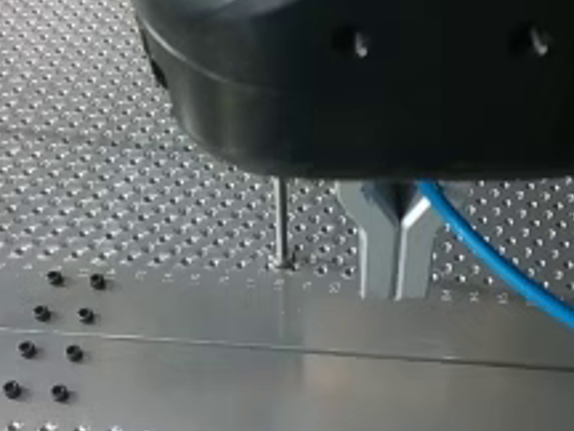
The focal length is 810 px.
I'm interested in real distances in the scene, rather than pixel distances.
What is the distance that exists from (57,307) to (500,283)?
313mm

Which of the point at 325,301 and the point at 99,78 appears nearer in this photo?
the point at 325,301

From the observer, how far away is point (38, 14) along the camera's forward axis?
81.1cm

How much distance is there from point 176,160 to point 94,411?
230 millimetres

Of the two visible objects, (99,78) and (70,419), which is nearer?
(70,419)

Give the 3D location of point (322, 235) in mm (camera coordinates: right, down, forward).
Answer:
(27, 15, 610)

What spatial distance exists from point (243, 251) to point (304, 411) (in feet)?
0.461

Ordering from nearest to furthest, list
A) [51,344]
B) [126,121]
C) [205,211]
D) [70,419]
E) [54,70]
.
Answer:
1. [70,419]
2. [51,344]
3. [205,211]
4. [126,121]
5. [54,70]

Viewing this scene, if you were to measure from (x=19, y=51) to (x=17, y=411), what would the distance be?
0.384 meters

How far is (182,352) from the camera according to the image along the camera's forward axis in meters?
0.539

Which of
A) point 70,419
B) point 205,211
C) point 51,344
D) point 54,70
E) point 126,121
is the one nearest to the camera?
point 70,419

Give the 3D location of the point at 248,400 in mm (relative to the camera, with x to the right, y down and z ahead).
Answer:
(-24, 117, 513)

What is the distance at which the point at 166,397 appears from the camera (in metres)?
0.516

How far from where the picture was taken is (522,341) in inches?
21.26

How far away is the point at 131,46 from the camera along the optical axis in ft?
2.545

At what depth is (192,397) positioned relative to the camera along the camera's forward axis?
0.516m

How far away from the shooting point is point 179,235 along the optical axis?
0.611 meters

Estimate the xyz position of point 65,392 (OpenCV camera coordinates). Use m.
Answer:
(-0.140, 0.112, 0.518)

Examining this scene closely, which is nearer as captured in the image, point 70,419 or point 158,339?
point 70,419

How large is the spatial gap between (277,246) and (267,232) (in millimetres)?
33

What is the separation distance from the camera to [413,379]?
52.2 centimetres

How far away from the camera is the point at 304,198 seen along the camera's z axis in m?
0.637
